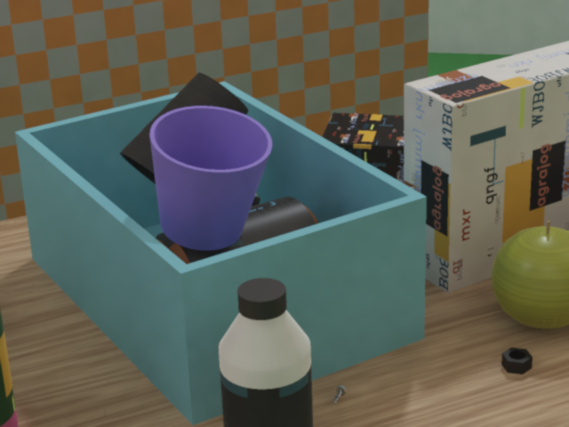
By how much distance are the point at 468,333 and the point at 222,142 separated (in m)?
0.24

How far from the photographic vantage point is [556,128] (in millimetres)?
1043

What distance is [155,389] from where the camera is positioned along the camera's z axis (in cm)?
93.7

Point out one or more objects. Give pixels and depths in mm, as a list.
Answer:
- bottle [265, 362]: 786 mm

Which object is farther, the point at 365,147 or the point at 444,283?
the point at 365,147

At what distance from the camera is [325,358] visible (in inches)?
36.96

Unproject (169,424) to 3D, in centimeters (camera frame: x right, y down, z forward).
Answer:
(-8.0, 14.7, 89.6)

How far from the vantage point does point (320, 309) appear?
918mm

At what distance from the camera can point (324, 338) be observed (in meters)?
0.93

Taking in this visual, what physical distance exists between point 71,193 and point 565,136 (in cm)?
40.1

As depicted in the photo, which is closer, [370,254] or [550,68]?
[370,254]

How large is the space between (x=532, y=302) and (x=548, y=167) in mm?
146

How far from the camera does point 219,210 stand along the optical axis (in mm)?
924

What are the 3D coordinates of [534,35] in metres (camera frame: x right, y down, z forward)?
(0.740, -0.527, 3.813)

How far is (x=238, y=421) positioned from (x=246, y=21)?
0.75 m

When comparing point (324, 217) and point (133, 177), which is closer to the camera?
point (324, 217)

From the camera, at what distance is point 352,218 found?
906mm

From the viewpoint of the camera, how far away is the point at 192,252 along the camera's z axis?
37.61 inches
